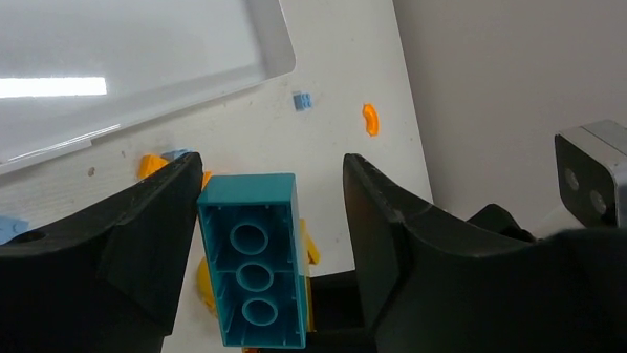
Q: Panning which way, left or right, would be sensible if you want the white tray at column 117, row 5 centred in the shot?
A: left
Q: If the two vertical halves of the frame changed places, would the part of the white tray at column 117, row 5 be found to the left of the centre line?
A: no
